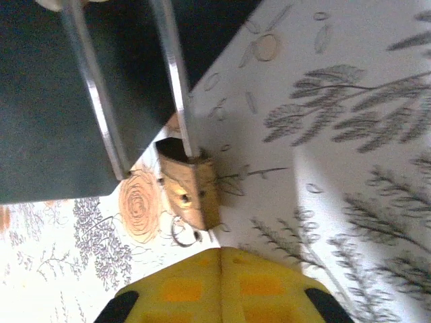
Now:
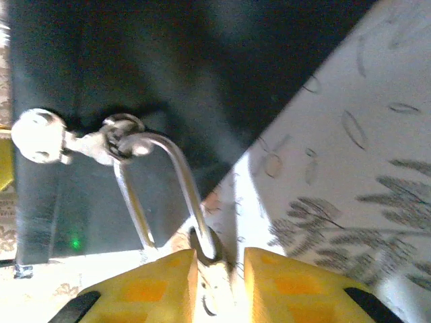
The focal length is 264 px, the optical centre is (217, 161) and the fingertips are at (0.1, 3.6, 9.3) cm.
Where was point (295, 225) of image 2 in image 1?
[302, 107]
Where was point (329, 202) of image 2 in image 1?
[350, 64]
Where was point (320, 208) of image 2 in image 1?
[338, 75]
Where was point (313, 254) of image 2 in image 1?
[329, 131]
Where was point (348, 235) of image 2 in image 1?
[378, 95]
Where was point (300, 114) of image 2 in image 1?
out of view
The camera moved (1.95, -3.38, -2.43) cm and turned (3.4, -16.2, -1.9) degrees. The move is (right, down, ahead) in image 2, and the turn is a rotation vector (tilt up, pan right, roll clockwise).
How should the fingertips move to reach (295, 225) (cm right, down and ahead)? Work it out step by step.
Same point in image 1: (302, 107)
Lens distortion: small
Without the rotation = (302, 107) rotated by (-3.4, 16.2, 1.9) degrees = (396, 121)
Shift in y = 121 − 225 = -104 px
Pixels from centre = 121 − 161 = -40 px
Depth = (focal length × move down − pixels from centre × move ahead) ÷ shift = (264 × (-3.38) − (-40) × (-2.43)) ÷ (-104) = (-892.32 − 97.2) ÷ (-104) = -989.52 ÷ (-104) = 9.5 cm
Right of the camera = (x − centre x) × depth ÷ focal length = (295 − 217) × 9.5 ÷ 264 = 2.8 cm
Down from the camera = (y − centre y) × depth ÷ focal length = (225 − 161) × 9.5 ÷ 264 = 2.3 cm
From the fingertips = (right, down, depth) − fingertips = (2.8, 2.3, 9.5) − (0.1, 3.6, 9.3) = (2.7, -1.3, 0.2) cm
Between the fingers? maybe
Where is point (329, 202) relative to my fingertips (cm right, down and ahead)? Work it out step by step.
Same point in image 1: (350, 64)
Lens distortion: small
Without the rotation = (350, 64) rotated by (-3.4, 16.2, 1.9) degrees = (462, 69)
Shift in x = 462 − 329 = 133 px
Pixels from centre = 462 − 217 = 245 px
Depth = (focal length × move right − pixels from centre × move ahead) ÷ shift = (264 × 1.95 − 245 × (-2.43)) ÷ 133 = (514.8 − (-595.35)) ÷ 133 = 1110.15 ÷ 133 = 8.3 cm
Right of the camera = (x − centre x) × depth ÷ focal length = (329 − 217) × 8.3 ÷ 264 = 3.5 cm
Down from the camera = (y − centre y) × depth ÷ focal length = (202 − 161) × 8.3 ÷ 264 = 1.3 cm
From the fingertips = (right, down, depth) − fingertips = (3.5, 1.3, 8.3) − (0.1, 3.6, 9.3) = (3.4, -2.3, -1.0) cm
Between the fingers? no
